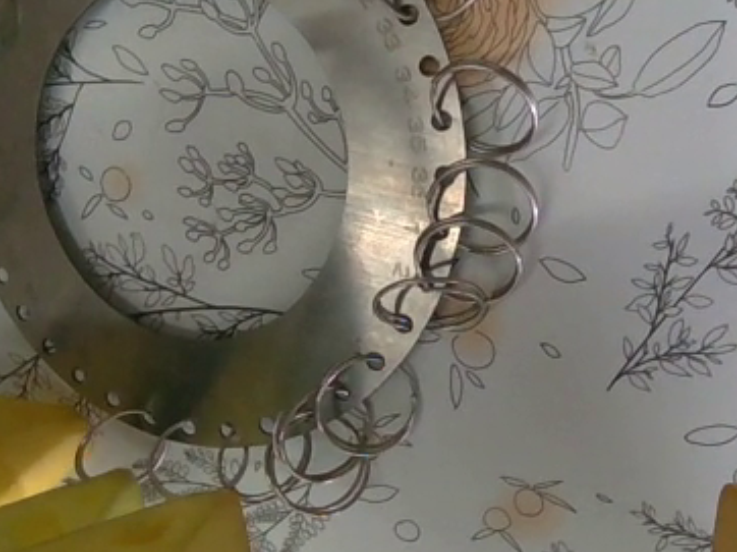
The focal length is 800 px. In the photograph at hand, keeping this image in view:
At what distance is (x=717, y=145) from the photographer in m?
0.144

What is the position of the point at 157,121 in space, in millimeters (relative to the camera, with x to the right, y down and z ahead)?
(-50, -38, 197)

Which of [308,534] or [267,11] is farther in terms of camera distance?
[308,534]

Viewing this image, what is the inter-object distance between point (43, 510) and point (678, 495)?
0.135 metres

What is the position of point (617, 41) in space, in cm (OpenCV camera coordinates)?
(4.8, -4.6, 14.8)

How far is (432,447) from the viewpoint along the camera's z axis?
18.5cm

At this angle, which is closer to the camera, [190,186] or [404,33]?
[404,33]

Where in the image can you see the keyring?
(387, 227)

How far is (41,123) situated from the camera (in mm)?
213

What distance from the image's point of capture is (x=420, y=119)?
0.552 ft

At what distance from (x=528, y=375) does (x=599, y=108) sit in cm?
5.9

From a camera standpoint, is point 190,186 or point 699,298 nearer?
point 699,298

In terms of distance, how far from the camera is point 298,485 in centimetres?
20.3

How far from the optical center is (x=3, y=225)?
0.734ft

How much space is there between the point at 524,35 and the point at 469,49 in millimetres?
12

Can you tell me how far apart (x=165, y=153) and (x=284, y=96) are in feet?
0.118

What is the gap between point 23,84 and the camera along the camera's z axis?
0.692 ft

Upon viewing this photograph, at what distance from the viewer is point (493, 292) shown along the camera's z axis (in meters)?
0.170
